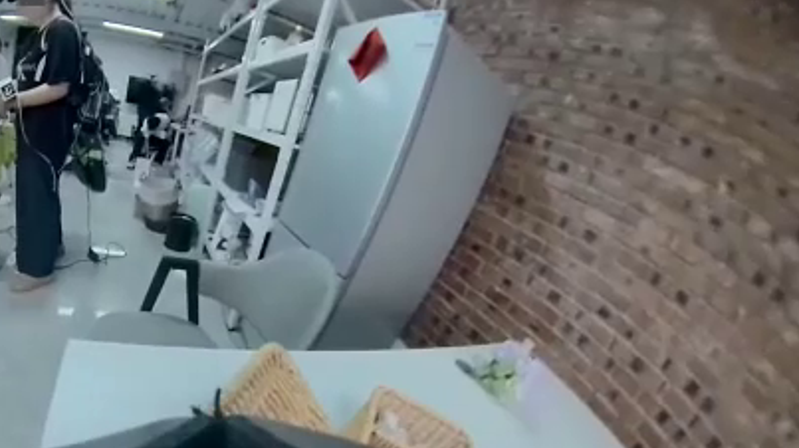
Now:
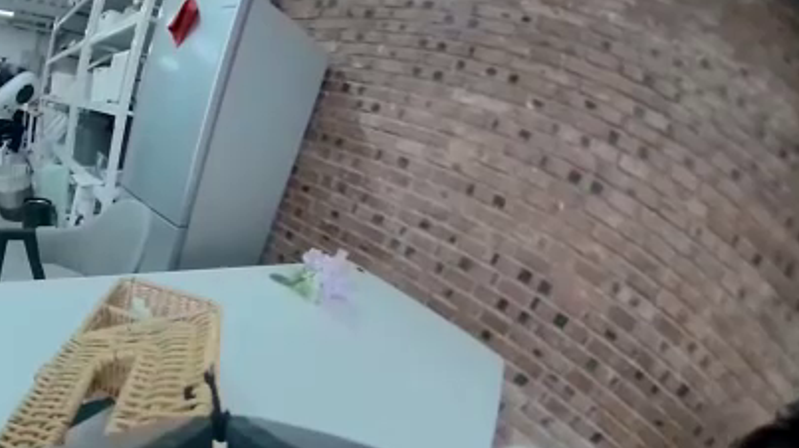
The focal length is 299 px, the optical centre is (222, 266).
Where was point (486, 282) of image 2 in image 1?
[653, 389]
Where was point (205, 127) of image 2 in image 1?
[390, 176]
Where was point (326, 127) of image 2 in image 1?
[506, 182]
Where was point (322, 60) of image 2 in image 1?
[507, 105]
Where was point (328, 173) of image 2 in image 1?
[504, 234]
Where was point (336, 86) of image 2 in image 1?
[519, 136]
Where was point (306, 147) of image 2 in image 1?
[482, 201]
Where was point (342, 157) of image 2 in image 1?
[521, 219]
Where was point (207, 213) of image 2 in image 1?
[375, 265]
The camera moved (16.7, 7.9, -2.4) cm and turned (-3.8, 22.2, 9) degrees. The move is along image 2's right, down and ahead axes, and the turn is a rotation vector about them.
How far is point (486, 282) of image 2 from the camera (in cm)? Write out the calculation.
Same point in image 1: (653, 389)
Lens distortion: too large to triangulate
Depth ≈ 82.1 cm
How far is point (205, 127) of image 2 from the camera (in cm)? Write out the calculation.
Same point in image 1: (390, 176)
Lens distortion: too large to triangulate
Depth ≈ 90.9 cm
